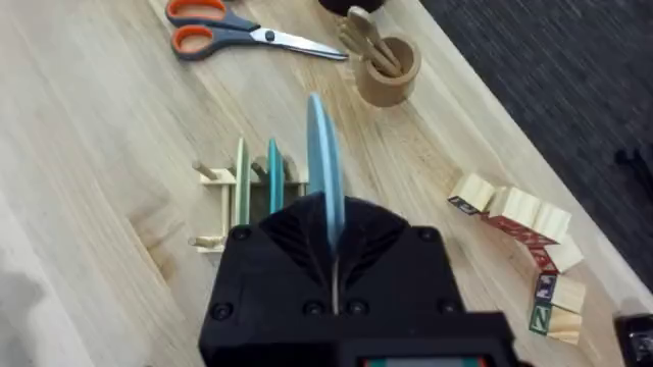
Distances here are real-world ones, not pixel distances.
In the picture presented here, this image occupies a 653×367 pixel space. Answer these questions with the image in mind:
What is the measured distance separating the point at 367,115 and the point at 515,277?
0.232m

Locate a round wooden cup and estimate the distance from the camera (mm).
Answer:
(389, 67), 378 mm

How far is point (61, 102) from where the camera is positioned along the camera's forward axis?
0.401m

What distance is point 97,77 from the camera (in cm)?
40.9

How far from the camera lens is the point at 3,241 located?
370 mm

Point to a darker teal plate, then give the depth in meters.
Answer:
(273, 170), 0.290 meters

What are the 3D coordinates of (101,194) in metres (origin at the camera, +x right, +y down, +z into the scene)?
(-0.236, 0.017, 0.384)

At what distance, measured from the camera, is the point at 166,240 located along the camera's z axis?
0.378 metres

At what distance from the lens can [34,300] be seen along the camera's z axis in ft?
1.182

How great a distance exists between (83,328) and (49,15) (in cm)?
34.4

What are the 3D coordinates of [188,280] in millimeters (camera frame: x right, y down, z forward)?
(-142, 102, 371)

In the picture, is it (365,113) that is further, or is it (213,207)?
(365,113)

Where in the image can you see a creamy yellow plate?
(241,174)

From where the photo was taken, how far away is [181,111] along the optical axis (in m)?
0.406

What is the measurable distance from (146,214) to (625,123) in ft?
5.360

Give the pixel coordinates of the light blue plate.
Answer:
(324, 164)

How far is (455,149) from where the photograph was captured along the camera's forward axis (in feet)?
1.356

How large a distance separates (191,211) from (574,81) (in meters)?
1.520

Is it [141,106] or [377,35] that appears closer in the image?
[377,35]

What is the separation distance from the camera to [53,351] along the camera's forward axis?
352 mm

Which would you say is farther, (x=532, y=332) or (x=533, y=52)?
(x=533, y=52)
